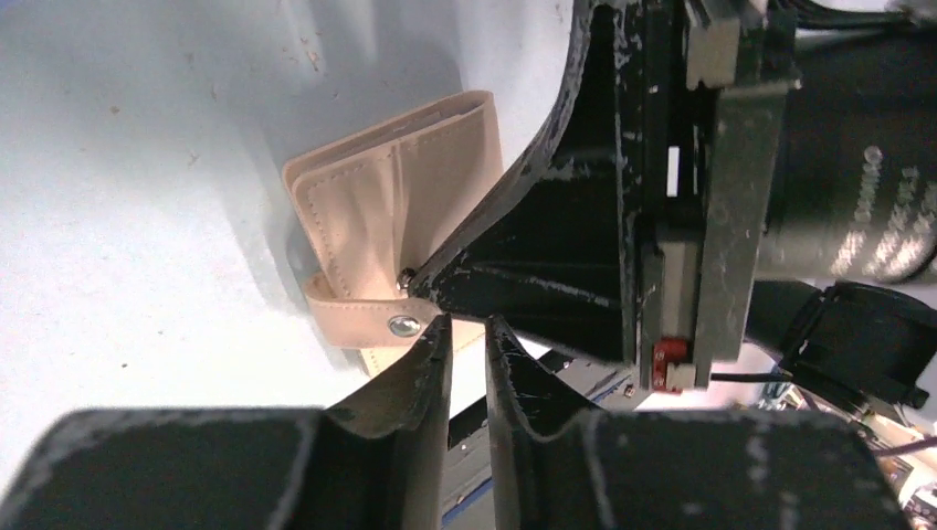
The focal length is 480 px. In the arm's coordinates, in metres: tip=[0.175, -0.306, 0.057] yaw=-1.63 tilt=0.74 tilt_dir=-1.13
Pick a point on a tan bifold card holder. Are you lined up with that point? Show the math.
Tan bifold card holder: pixel (385, 188)
Spot straight below the gripper: (386, 263)
Gap right in the picture ≈ -0.006 m
Gap up in the picture ≈ 0.038 m
Picture right, in the arm's axes = (cos(yaw), sin(yaw)) = (cos(-1.63), sin(-1.63)) = (-0.059, -0.998)
Picture up, in the arm's axes = (-sin(yaw), cos(yaw)) = (0.998, -0.059)
Move = gap right * picture right + gap up * picture up = -0.006 * (-0.059, -0.998) + 0.038 * (0.998, -0.059) = (0.038, 0.004) m
Target = tip + move = (0.175, -0.306) + (0.038, 0.004) = (0.213, -0.302) m
Distance to move = sqrt(0.038^2 + 0.004^2) = 0.038 m
Lined up (within 0.02 m)? 0.038 >= 0.02, so no
